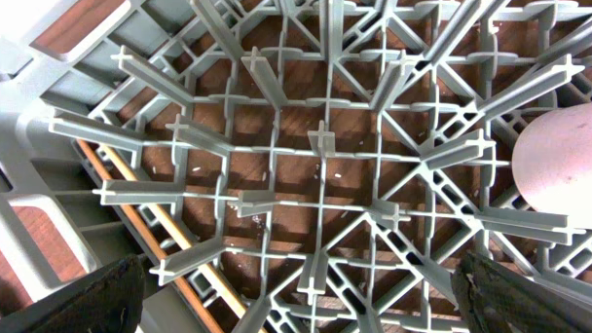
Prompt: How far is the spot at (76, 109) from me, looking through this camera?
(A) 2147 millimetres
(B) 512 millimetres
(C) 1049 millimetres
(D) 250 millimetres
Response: D

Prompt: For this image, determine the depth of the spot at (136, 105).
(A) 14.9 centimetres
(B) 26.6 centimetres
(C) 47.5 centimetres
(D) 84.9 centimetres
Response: B

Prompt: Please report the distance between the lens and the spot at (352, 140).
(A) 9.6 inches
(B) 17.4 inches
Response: A

